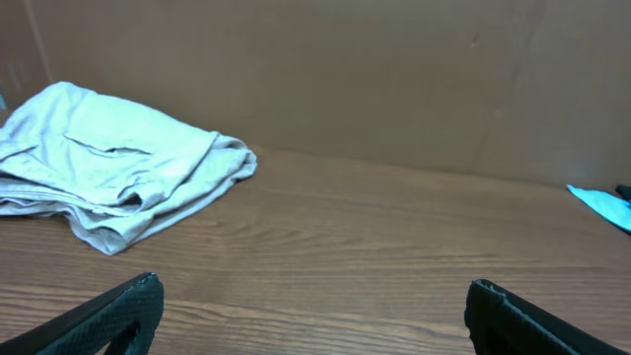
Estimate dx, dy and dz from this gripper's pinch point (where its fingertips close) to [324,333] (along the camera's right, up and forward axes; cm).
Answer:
(0.8, -10.4, 18.8)

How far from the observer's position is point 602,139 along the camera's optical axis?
638mm

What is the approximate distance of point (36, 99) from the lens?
440 millimetres

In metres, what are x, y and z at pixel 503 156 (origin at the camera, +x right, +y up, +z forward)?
(0.380, 0.045, 0.649)

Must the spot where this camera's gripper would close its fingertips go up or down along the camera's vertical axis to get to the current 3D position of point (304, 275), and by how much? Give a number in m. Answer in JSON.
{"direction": "down", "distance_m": 0.070}

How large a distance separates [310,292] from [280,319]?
4.5 centimetres

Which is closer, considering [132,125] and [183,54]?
[132,125]

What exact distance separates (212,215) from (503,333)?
37.3cm

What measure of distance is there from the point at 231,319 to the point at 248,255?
0.083 m

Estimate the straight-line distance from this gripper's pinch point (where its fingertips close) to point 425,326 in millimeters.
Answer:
261

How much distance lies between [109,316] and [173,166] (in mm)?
369

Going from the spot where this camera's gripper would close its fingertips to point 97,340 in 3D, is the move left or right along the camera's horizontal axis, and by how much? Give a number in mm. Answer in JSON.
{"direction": "left", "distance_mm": 46}

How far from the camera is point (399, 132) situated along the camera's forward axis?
0.613 meters

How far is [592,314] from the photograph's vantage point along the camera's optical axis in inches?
14.18

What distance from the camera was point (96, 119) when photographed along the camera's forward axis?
1.515 feet

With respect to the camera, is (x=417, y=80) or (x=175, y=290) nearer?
(x=175, y=290)

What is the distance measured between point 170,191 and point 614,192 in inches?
34.98

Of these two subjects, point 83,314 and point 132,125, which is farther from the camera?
point 132,125

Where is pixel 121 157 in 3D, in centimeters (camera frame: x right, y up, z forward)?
(-25.2, 2.7, 41.1)

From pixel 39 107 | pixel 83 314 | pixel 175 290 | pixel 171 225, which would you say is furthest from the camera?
pixel 39 107

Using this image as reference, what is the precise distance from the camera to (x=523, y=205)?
578 millimetres

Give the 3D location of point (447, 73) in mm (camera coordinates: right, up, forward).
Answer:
(228, 184, 559)

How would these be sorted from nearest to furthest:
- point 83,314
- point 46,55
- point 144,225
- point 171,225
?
point 83,314 → point 144,225 → point 171,225 → point 46,55

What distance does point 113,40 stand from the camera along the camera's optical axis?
515 mm

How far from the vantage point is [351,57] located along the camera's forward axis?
54.0 cm

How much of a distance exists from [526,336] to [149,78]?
0.618 metres

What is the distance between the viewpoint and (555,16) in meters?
0.520
